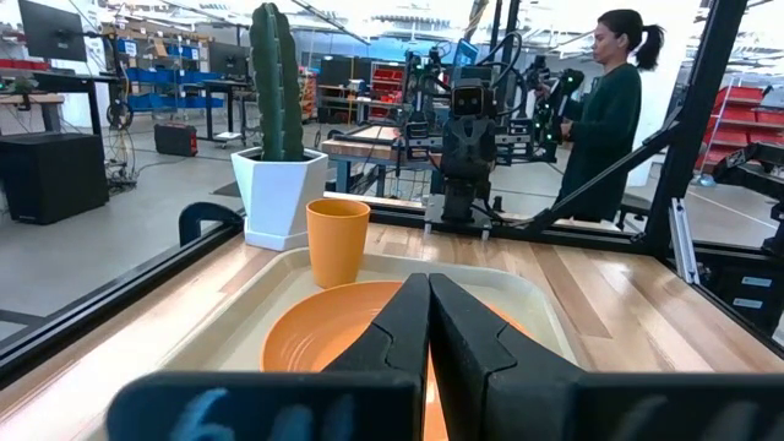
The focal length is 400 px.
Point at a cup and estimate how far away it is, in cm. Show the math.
Pixel: (338, 218)
Edges: (309, 243), (364, 243)
Span in the image = 364 - 309 = 55 px
Physical span: about 6.7 cm
Distance = focal length * physical span / span in the image = 400 * 6.7 / 55 = 48.7 cm
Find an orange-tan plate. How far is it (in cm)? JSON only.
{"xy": [316, 330], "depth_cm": 40.2}
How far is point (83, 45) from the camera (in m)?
3.64
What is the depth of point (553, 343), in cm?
40.7
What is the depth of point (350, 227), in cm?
47.2
